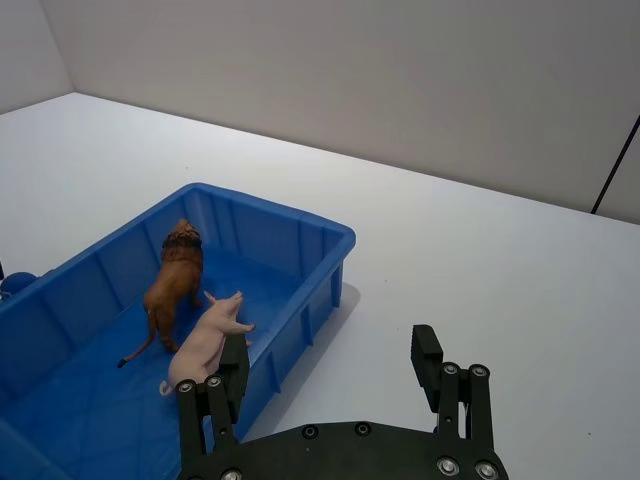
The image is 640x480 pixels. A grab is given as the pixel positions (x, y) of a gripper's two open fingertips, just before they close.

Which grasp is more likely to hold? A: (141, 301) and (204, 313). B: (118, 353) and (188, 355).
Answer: A

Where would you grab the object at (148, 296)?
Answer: [[134, 308], [225, 278]]

